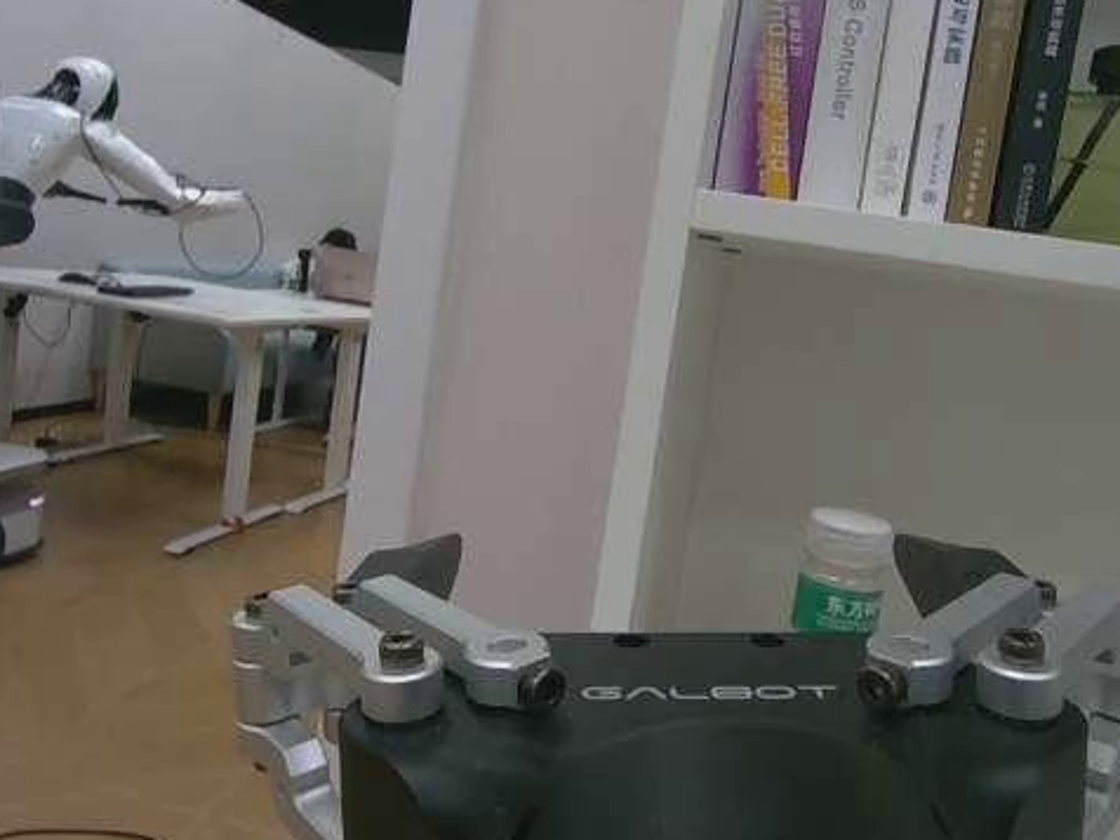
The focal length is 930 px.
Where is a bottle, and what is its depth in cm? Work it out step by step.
Location: (845, 568)
Edges: (804, 566), (885, 580)
Size in pixels = √((885 − 804)² + (580 − 566)²) = 82 px
True size ≈ 3.9 cm
Distance = focal length × true size / size in pixels = 930 × 3.9 / 82 = 44.2 cm
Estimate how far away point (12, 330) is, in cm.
305.7
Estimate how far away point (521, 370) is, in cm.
69.2
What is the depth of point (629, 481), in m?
0.425
